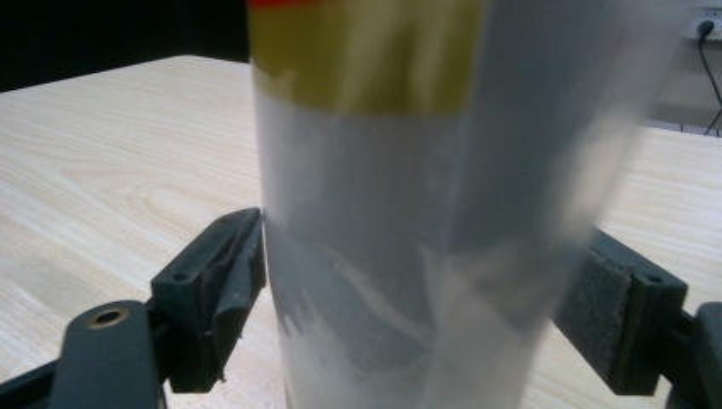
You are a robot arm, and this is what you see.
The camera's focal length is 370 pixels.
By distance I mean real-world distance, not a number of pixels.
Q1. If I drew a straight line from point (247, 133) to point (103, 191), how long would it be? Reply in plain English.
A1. ~14 centimetres

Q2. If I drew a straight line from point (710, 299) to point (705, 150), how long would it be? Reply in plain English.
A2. ~25 centimetres

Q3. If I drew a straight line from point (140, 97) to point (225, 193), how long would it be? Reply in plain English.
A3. ~27 centimetres

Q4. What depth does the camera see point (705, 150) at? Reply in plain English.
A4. Around 37 centimetres.

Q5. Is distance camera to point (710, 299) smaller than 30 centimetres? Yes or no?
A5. Yes.

